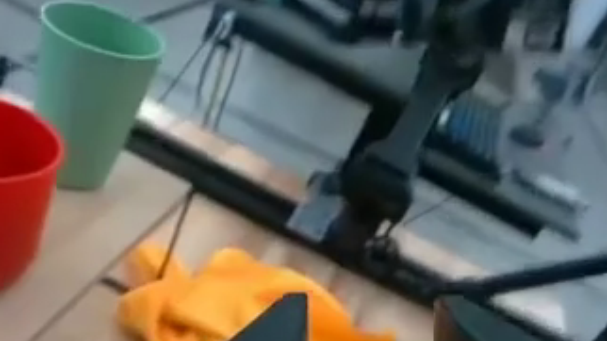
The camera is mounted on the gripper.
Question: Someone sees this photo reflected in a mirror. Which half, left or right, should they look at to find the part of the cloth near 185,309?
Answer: right

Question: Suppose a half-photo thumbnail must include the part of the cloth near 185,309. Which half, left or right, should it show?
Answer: left

